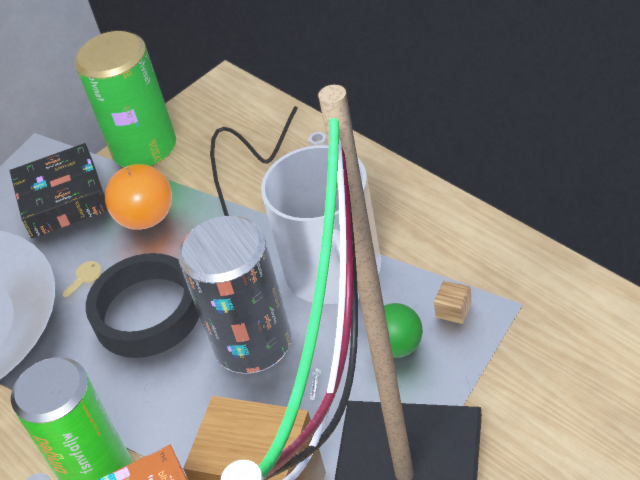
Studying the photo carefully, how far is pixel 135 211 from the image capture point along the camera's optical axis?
97.8 centimetres

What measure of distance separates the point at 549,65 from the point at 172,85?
0.880 meters

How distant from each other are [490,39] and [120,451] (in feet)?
6.383

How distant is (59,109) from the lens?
1414 millimetres

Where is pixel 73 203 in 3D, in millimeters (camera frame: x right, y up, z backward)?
(-228, 34, -1018)

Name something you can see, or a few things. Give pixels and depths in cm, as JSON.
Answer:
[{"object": "box", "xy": [58, 190], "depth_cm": 102.9}]

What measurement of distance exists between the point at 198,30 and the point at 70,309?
1894 mm

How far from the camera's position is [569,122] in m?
2.334

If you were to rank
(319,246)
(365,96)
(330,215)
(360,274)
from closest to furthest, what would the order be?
(330,215)
(360,274)
(319,246)
(365,96)

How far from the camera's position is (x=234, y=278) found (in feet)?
2.618

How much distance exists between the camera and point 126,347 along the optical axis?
905 millimetres

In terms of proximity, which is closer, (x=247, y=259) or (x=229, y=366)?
(x=247, y=259)

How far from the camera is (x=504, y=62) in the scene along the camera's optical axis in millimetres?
2498

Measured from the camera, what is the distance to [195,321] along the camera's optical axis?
92.7 centimetres

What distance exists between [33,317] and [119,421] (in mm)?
135

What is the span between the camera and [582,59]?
246.3 cm

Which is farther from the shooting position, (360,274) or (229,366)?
(229,366)

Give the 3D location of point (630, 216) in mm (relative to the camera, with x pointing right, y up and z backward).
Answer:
(600, 45, -2133)
